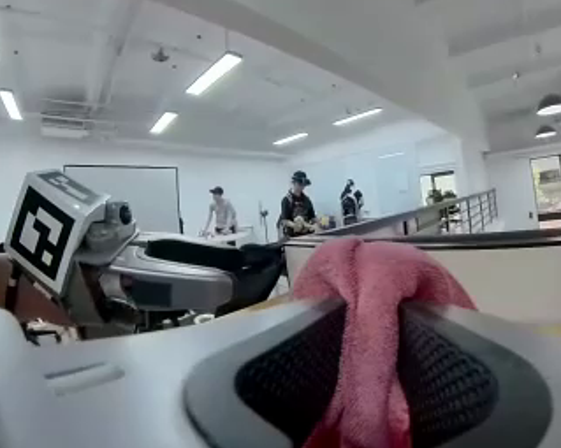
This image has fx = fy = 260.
(1) Depth reading at the cloth at (x=361, y=385)? Round it.
Solution: 0.1 meters or so.
(2) Estimate the true distance between the cloth at (x=361, y=385) and pixel (x=435, y=134). Round it.
Solution: They're about 5.7 meters apart.
(3) farther from camera: pixel (x=322, y=139) than pixel (x=180, y=99)? Reply YES or NO.
Solution: YES
(4) Distance of pixel (x=280, y=48) from the lens? Round it.
Solution: About 1.5 meters from the camera.
(5) How far do you reckon pixel (x=180, y=99) is from pixel (x=322, y=139)? Round it.
Solution: It comes to 3.4 meters.
(6) how far away is pixel (x=435, y=134) from the camera in this shot
Round it.
Solution: 4.5 meters, roughly.
(7) I need to know which is nearer the camera, pixel (x=241, y=304) or pixel (x=299, y=146).
Solution: Pixel (x=241, y=304) is closest.
(8) What's the camera's distance to pixel (x=252, y=93)? Round it.
Solution: Roughly 5.1 meters from the viewpoint.
